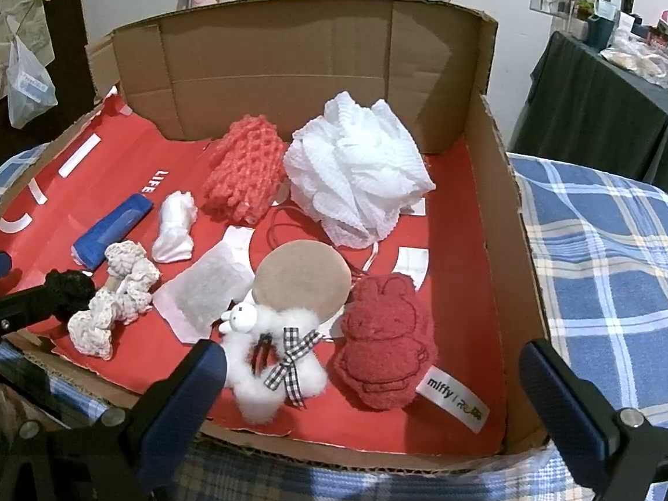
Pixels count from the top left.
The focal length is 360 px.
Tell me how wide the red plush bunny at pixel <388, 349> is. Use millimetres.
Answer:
It's about 44 millimetres across.
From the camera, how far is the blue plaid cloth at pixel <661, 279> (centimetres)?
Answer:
It's roughly 21.1 centimetres from the lens.
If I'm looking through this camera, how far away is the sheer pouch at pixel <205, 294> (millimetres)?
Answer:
Roughly 180 millimetres.
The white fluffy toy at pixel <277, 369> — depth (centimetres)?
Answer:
About 14.9 centimetres.
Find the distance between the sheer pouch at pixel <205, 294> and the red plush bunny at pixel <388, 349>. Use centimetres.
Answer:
It's about 10.6 centimetres.
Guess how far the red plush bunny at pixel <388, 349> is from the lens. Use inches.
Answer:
5.7 inches from the camera.
